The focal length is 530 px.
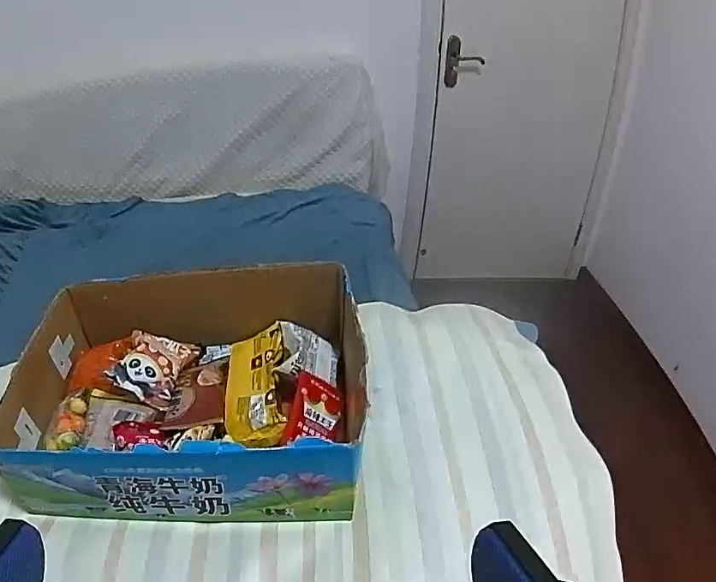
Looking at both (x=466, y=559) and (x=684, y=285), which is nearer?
(x=466, y=559)

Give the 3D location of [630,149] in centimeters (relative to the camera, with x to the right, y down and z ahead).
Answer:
(119.3, -63.7, 201.9)

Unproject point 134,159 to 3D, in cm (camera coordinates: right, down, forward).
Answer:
(-75.6, -48.0, 169.5)

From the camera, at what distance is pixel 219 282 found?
0.595 m

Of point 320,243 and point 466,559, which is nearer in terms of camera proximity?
point 466,559

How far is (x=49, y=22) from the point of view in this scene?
141.1 cm

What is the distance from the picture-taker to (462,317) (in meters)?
0.694

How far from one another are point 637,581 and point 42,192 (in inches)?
92.53

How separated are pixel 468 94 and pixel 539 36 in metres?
0.389

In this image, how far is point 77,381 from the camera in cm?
53.7

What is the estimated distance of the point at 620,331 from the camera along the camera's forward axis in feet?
7.106

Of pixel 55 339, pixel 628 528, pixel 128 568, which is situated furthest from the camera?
pixel 628 528

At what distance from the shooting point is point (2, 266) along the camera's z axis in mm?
1370

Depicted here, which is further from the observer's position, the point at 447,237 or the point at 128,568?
the point at 447,237

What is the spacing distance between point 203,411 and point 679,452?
1820mm

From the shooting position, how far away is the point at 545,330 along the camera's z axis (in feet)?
6.972

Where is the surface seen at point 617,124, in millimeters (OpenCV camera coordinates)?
(1153, -748, 2039)

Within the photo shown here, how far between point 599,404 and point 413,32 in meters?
1.472

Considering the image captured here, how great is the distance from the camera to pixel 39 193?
166.2 centimetres

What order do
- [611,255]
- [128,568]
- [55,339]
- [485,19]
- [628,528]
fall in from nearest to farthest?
[128,568] → [55,339] → [628,528] → [485,19] → [611,255]

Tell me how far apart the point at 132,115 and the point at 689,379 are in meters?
2.253

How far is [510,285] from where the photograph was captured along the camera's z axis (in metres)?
2.369

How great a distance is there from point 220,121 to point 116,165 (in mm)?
397
